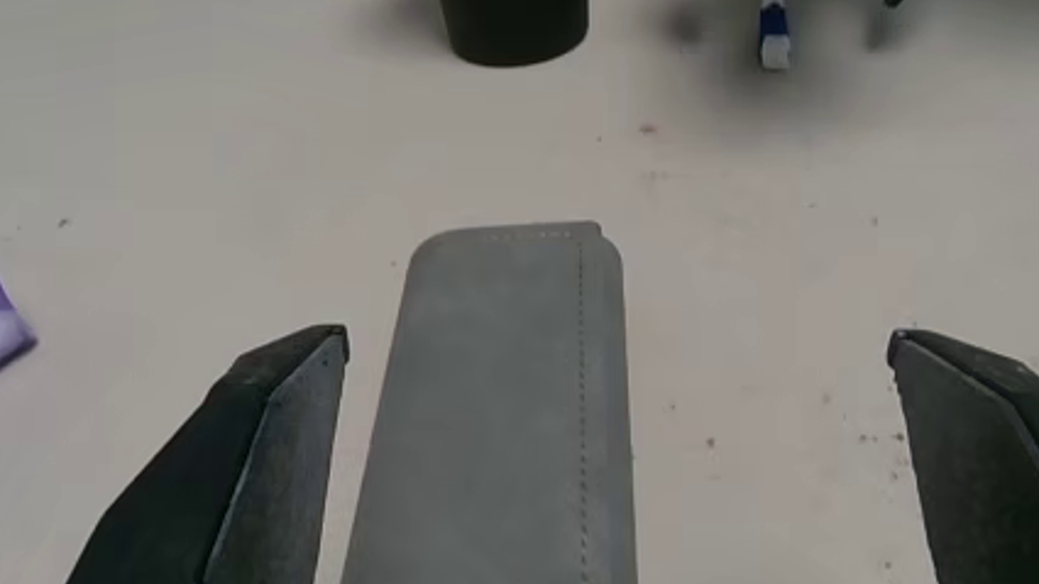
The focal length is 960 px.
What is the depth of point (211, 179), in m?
0.351
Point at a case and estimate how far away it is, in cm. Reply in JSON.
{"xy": [499, 470], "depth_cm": 19.6}
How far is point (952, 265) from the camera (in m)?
0.266
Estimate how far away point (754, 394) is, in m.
0.238
